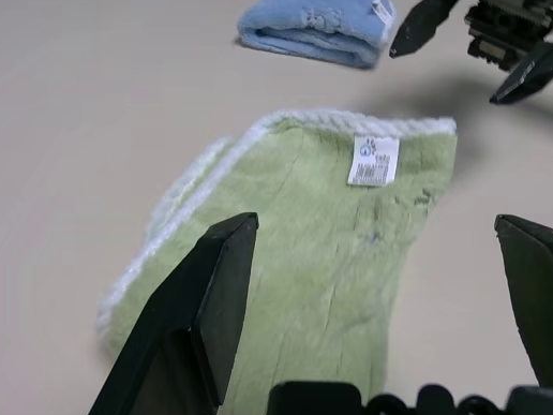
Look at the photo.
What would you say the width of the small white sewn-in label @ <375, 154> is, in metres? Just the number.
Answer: 0.026
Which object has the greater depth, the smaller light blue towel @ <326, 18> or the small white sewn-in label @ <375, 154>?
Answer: smaller light blue towel
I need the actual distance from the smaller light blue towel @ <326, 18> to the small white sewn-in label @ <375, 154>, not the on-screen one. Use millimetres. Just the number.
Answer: 251
